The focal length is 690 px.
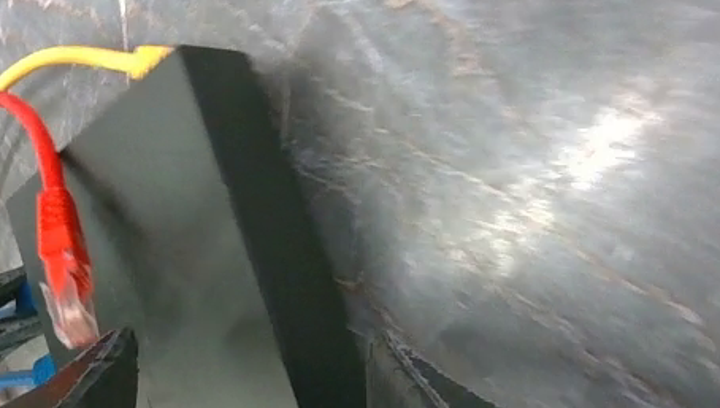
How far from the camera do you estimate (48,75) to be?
0.880 ft

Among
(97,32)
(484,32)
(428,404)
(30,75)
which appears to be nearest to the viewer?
(428,404)

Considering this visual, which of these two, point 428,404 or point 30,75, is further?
point 30,75

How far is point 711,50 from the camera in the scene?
0.126m

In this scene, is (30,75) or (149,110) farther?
(30,75)

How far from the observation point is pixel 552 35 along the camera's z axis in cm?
14.2

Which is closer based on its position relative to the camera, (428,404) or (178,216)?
(428,404)

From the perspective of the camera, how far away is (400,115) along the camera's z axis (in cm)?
16.4

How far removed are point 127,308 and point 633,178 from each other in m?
0.124

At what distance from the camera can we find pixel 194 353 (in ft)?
0.534

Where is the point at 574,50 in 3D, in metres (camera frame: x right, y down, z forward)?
(0.040, -0.029, 0.140)

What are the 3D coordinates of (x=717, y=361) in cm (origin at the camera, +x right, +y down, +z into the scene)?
(6.1, 2.7, 12.5)

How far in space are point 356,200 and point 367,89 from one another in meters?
0.027

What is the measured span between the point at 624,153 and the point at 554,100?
0.017 m

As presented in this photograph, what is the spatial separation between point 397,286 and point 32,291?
0.127 m

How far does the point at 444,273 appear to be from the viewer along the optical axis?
0.158 metres

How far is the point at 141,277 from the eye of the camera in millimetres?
173

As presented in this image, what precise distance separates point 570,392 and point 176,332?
9.1 cm

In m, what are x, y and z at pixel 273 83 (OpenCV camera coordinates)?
(-0.024, -0.033, 0.189)

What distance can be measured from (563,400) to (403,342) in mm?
39

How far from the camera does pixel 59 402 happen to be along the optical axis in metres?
0.092

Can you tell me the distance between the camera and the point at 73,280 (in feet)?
0.518

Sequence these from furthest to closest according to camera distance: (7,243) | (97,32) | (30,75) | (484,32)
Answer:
(7,243), (30,75), (97,32), (484,32)
